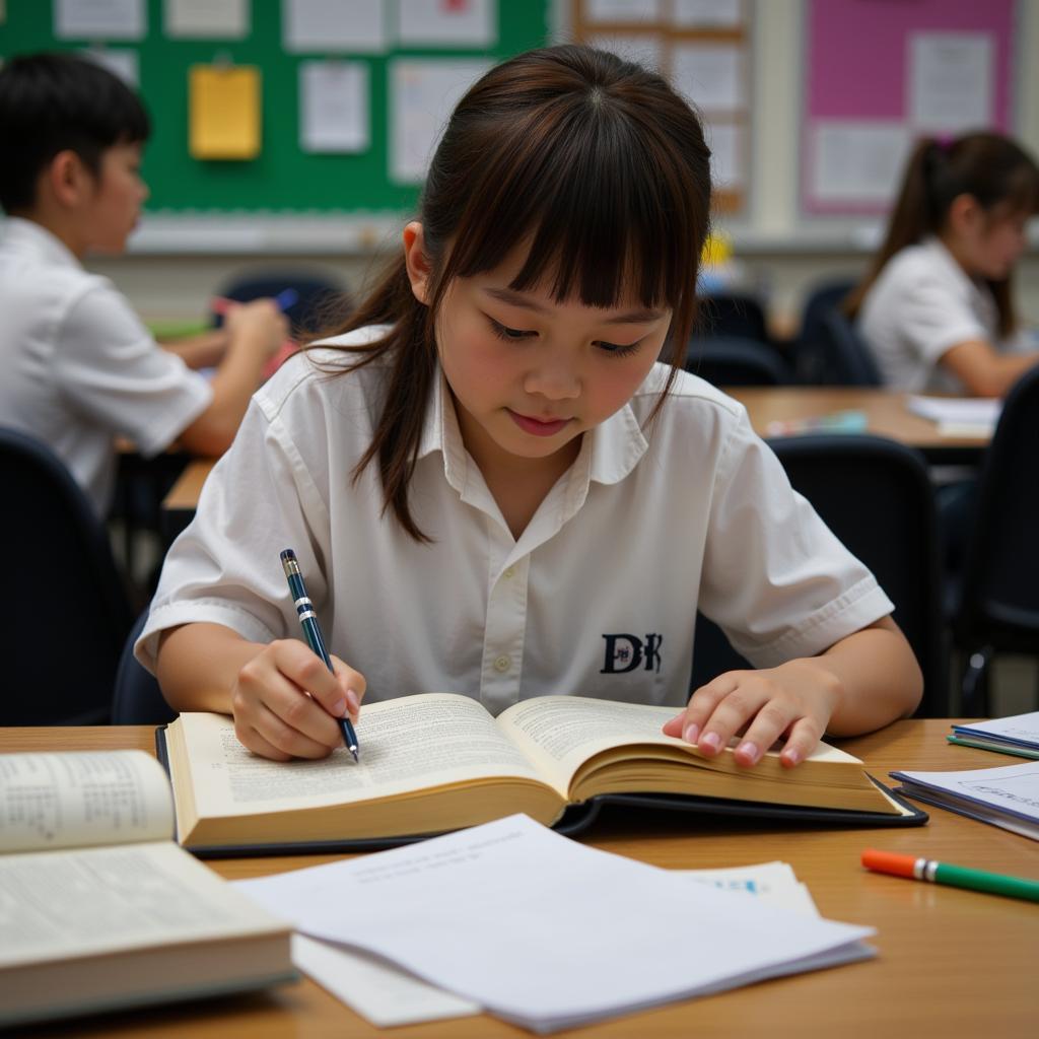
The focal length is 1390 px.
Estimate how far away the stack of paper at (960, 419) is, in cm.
258.6
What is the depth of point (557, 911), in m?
0.708
